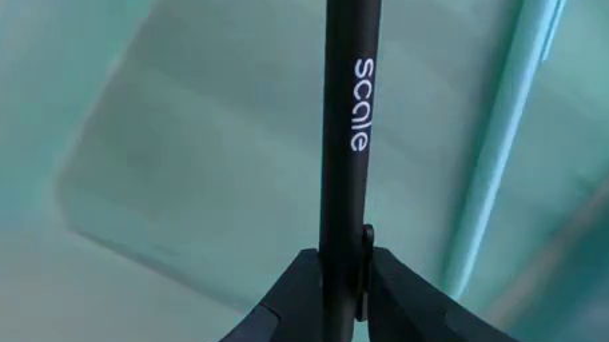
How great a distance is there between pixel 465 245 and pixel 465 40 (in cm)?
7.5

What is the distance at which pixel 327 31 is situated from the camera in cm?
8.5

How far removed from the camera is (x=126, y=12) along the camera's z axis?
125 mm

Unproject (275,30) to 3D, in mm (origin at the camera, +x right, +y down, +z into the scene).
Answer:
(-9, -42, 134)

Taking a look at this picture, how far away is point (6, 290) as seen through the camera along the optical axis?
0.144m

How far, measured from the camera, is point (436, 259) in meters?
0.169

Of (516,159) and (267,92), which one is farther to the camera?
(516,159)

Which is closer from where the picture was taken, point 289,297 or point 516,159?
point 289,297

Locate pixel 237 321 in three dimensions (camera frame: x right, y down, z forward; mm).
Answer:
(-26, 58, 163)

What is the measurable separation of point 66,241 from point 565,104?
181mm

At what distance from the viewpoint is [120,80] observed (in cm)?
13.1

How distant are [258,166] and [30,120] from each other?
0.070 m

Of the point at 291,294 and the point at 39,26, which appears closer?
the point at 291,294

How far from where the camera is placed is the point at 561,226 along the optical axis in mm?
173

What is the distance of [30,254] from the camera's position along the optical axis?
0.466 feet

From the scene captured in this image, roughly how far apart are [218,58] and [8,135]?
67 millimetres

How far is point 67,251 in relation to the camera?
5.67 inches

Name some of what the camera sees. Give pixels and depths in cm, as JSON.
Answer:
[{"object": "black pen", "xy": [347, 127], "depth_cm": 8.9}]
